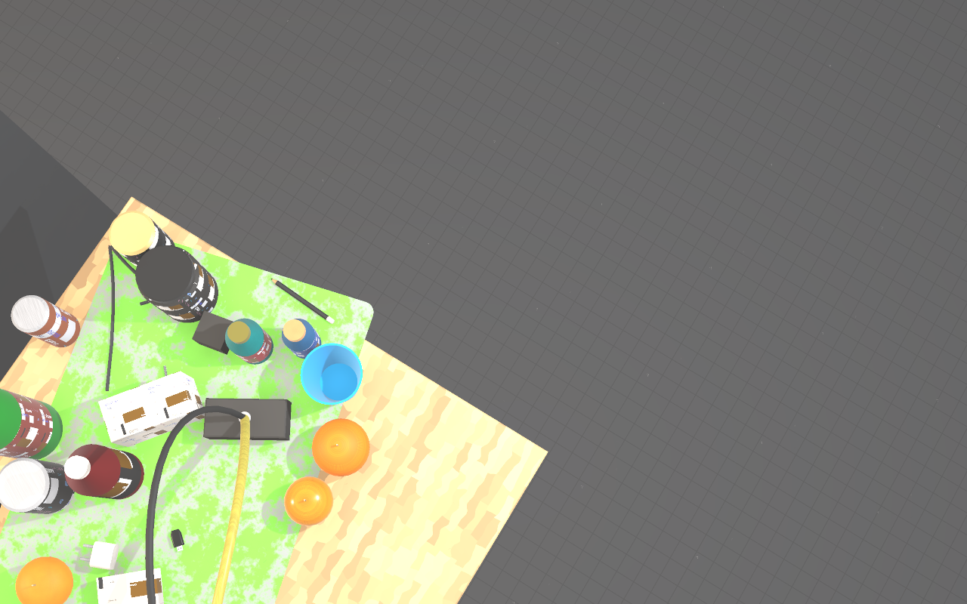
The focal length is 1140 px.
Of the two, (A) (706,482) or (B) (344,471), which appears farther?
(A) (706,482)

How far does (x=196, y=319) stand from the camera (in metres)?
1.698

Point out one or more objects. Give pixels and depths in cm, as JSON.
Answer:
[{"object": "plug", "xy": [177, 539], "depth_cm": 163.9}]

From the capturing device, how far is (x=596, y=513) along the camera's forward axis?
2.586 meters

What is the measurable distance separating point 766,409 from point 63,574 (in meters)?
1.632

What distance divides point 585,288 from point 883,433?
2.506 ft

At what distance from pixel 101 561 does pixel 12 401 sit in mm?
271

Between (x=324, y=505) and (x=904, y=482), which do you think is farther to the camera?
(x=904, y=482)

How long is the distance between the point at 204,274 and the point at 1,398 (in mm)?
319

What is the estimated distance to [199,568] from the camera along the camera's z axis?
1.639 metres

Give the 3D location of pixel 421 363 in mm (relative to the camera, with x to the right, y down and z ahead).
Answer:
(-144, 144, 2655)

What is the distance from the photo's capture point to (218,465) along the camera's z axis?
65.71 inches

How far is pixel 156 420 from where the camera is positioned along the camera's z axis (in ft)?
5.253

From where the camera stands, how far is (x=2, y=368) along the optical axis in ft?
7.518

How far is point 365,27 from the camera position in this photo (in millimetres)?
2827

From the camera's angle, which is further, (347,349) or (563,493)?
(563,493)

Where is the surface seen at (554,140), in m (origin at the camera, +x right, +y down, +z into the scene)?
(0.172, -0.392, 2.768)

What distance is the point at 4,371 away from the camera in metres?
2.305
